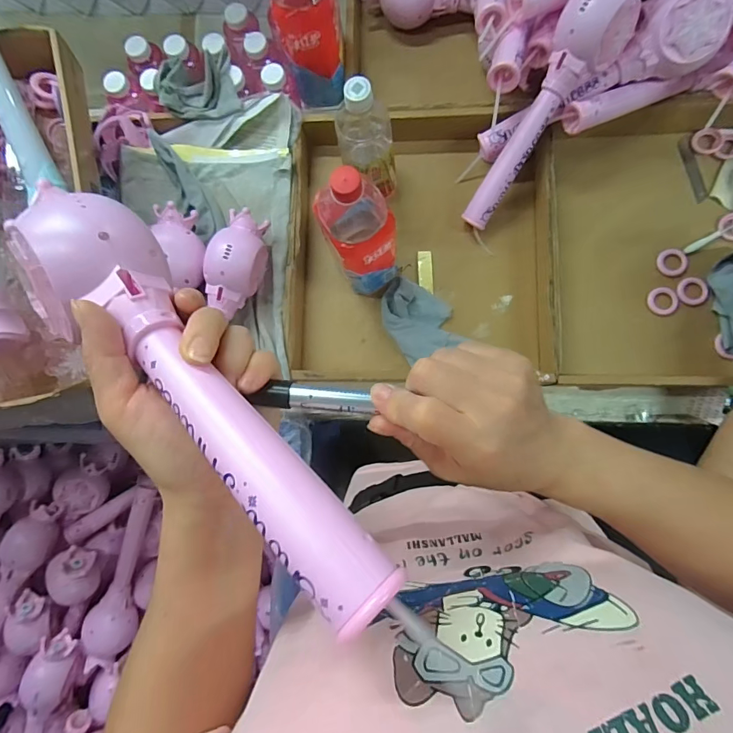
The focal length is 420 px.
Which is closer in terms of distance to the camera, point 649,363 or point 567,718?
point 567,718

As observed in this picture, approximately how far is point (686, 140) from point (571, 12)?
267mm

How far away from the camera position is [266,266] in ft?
1.876

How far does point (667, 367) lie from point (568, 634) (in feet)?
1.603

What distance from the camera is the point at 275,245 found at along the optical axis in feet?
1.928

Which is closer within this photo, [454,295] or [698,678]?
[698,678]

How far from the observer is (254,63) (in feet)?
1.994

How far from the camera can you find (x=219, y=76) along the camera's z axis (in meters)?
0.580

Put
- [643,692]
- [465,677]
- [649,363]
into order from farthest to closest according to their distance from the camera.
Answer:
[649,363] → [465,677] → [643,692]

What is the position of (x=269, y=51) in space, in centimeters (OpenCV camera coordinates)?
(-13.7, -44.4, 59.8)

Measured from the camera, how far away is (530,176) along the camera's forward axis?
0.603 meters

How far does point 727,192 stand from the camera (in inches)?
22.67

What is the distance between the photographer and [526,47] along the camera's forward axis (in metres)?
0.518

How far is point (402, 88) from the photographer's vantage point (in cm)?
63.8

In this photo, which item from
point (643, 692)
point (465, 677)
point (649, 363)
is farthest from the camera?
point (649, 363)

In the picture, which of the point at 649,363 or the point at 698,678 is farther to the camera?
the point at 649,363

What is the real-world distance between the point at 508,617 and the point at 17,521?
856 mm

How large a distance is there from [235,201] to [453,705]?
0.612 meters

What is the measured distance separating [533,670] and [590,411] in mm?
462

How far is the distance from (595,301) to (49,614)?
1.014m

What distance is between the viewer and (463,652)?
7.77 inches

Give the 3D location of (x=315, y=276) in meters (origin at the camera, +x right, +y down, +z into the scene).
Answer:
(-0.075, -0.132, 0.622)

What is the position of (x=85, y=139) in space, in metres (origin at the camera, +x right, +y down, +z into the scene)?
(-0.314, -0.254, 0.474)
